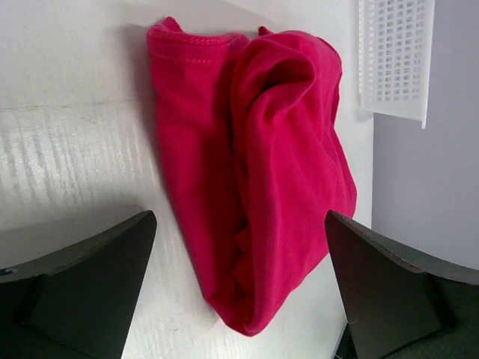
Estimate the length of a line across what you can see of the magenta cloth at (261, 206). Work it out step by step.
Physical size ≈ 16.5 cm
Edges: (241, 34), (274, 313)
Apparent size = √((274 − 241)² + (313 − 34)²) = 281 px
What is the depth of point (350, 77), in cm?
46.9
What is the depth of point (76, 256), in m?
0.091
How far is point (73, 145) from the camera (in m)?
0.123
